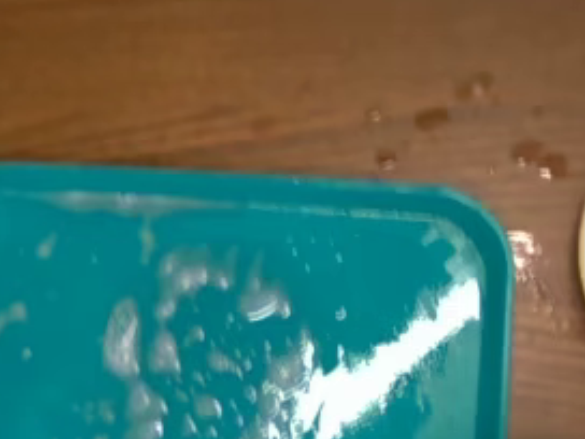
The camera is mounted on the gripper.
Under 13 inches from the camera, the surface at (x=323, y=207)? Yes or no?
No
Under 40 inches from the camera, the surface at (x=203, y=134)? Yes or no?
Yes
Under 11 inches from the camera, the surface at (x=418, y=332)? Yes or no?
No
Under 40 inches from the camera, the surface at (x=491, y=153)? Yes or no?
Yes
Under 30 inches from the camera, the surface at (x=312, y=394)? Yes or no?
Yes
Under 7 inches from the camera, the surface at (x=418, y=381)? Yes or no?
No
